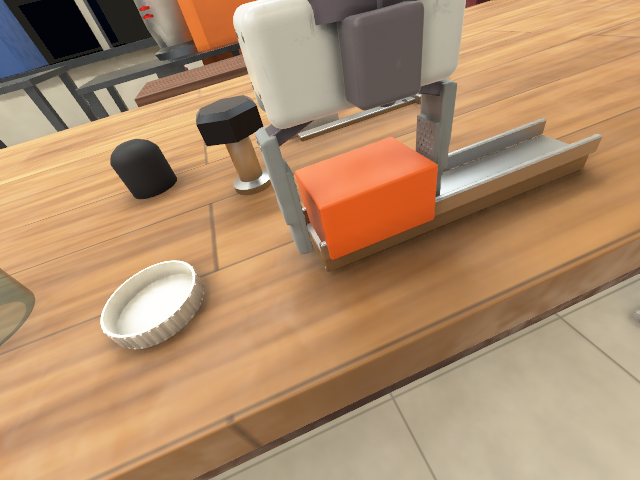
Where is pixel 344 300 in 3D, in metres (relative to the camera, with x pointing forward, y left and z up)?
(0.215, -0.018, -0.045)

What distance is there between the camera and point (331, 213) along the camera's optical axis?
195 mm

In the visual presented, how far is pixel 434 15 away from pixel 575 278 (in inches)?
7.86

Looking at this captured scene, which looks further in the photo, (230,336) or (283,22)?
(230,336)

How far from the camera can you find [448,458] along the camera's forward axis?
0.73 metres

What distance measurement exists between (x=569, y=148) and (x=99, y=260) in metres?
0.47

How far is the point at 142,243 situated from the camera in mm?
329

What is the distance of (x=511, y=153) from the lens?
0.28 m

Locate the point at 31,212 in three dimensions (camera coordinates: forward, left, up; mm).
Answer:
(462, 458, 44)

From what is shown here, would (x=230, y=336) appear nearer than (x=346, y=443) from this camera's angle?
Yes

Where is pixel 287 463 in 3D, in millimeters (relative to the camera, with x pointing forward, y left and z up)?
(786, 88, -604)

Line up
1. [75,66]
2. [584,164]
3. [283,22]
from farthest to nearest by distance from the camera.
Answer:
[75,66]
[584,164]
[283,22]

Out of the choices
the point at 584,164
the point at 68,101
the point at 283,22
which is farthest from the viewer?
the point at 68,101

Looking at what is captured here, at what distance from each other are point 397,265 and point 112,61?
15.635 feet

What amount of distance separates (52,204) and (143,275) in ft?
1.16

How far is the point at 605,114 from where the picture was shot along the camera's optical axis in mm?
334

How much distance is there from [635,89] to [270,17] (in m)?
0.49

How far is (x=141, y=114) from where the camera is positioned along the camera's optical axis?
0.84 m

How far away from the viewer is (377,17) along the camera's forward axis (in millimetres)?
115

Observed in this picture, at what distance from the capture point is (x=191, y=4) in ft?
7.25

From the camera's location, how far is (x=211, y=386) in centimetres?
18.7

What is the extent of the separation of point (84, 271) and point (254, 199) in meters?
0.20

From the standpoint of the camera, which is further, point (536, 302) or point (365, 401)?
point (365, 401)
